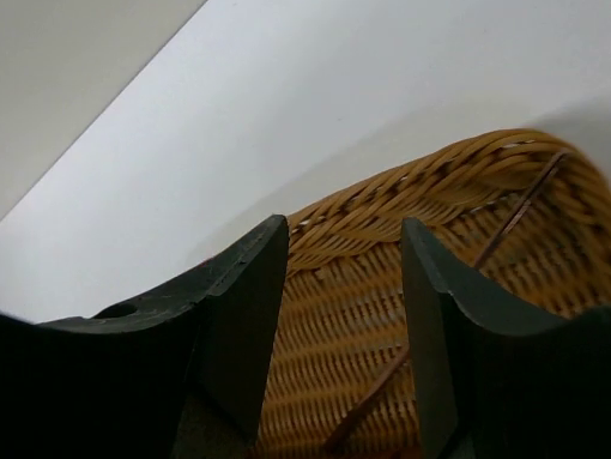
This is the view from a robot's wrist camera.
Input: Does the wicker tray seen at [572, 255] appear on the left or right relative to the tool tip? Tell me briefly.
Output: Easy: right.
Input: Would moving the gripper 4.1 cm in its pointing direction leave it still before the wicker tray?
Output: no
